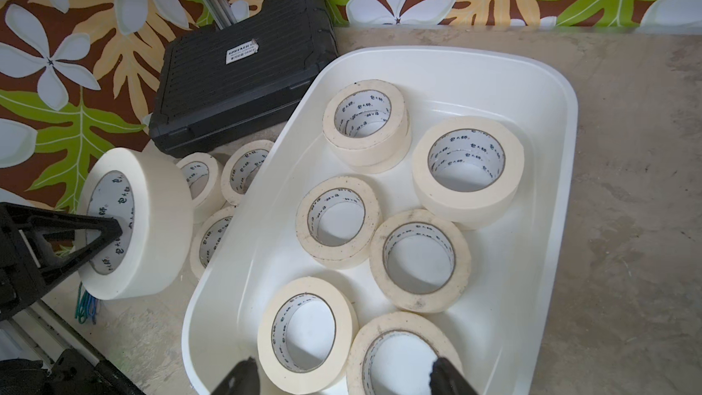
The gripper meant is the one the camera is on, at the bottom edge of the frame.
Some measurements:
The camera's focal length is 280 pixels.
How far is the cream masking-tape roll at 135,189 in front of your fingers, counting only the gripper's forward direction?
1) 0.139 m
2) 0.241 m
1
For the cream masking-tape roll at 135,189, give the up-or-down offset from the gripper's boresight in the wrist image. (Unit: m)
up by 0.008 m
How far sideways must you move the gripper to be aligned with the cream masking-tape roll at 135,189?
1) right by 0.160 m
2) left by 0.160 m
2
